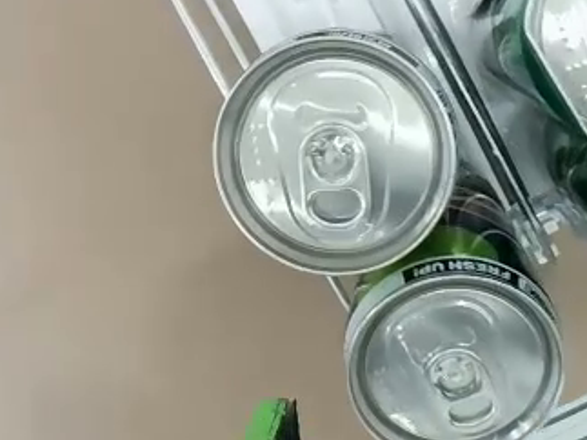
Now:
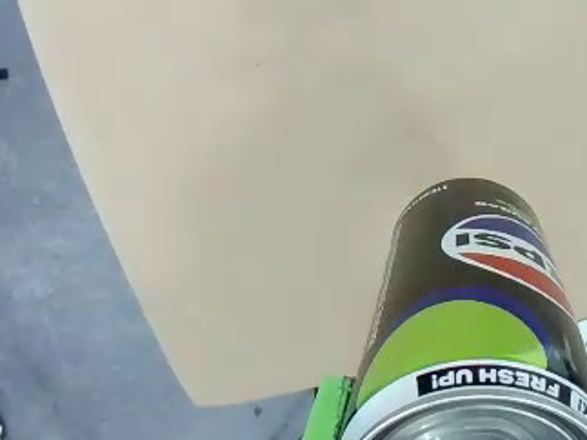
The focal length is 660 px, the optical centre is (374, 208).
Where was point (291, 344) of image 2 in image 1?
out of view
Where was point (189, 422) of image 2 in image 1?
out of view
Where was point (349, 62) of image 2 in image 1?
out of view
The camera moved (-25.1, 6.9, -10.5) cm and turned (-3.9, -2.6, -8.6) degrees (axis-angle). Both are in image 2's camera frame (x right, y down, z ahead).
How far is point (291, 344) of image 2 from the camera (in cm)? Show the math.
In image 1: out of view, so can't triangulate
Depth ~ 51.3 cm
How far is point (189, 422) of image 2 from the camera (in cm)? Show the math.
In image 1: out of view, so can't triangulate
Depth ~ 168.3 cm
